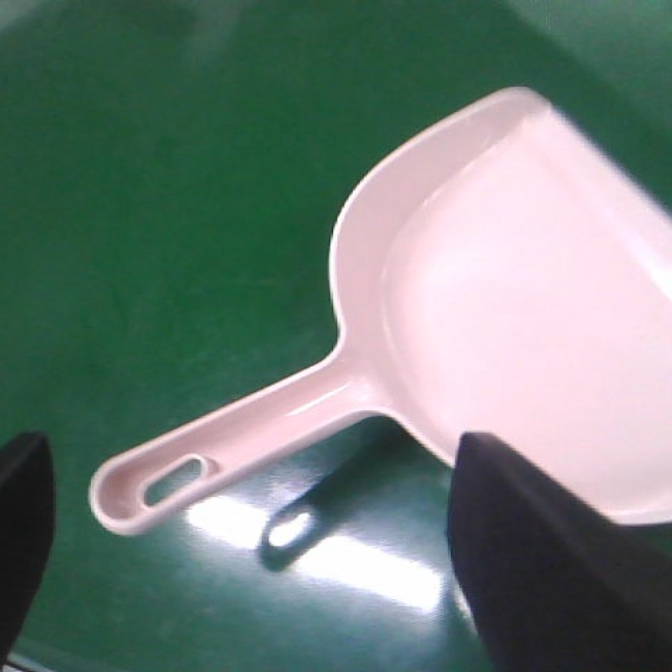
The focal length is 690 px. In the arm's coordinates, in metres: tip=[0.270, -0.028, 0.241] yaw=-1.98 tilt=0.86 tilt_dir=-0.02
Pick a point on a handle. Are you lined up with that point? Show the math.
Handle: pixel (282, 419)
Where the gripper would land, going straight down: (444, 552)
Error right in the picture ≈ -0.053 m
Error up in the picture ≈ 0.050 m
Picture right, in the arm's axes = (cos(yaw), sin(yaw)) = (cos(-1.98), sin(-1.98)) = (-0.398, -0.917)
Picture up, in the arm's axes = (-sin(yaw), cos(yaw)) = (0.917, -0.398)
Move = error right × picture right + error up × picture up = -0.053 × (-0.398, -0.917) + 0.050 × (0.917, -0.398) = (0.067, 0.029) m
New position = tip + move = (0.270, -0.028) + (0.067, 0.029) = (0.337, 0.001) m
Length of the move = √(0.067² + 0.029²) = 0.073 m
Lined up (within 0.02 m)? 0.073 ≥ 0.02, so no
